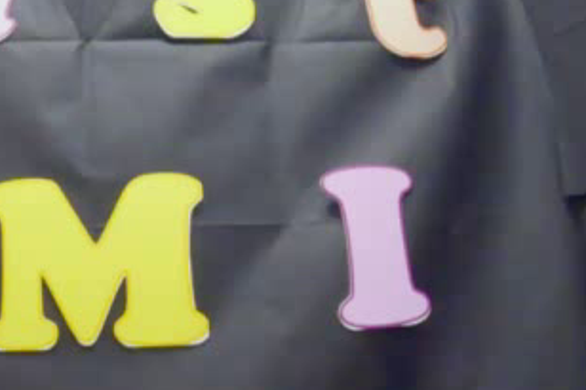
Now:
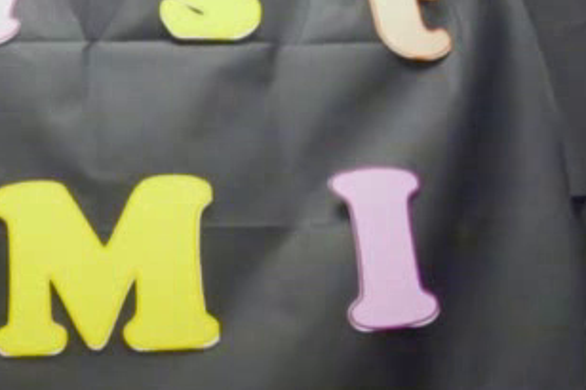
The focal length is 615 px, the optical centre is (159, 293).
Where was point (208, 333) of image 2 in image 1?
[197, 330]
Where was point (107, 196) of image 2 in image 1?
[99, 194]
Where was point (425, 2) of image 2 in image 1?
[421, 0]
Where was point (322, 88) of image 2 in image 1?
[316, 86]
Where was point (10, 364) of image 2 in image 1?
[2, 359]
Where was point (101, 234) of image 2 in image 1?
[93, 232]
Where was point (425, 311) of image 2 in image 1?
[416, 310]
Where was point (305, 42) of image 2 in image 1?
[299, 41]
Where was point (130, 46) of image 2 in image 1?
[124, 45]
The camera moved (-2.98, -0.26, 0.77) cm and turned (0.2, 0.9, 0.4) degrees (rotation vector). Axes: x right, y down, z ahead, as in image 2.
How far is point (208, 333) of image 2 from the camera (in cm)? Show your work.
In image 1: (197, 330)
Lens distortion: too large to triangulate
Depth by eye: about 94.4 cm
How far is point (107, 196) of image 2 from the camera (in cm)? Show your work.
In image 1: (99, 194)
Lens distortion: too large to triangulate
Depth by eye: about 94.6 cm
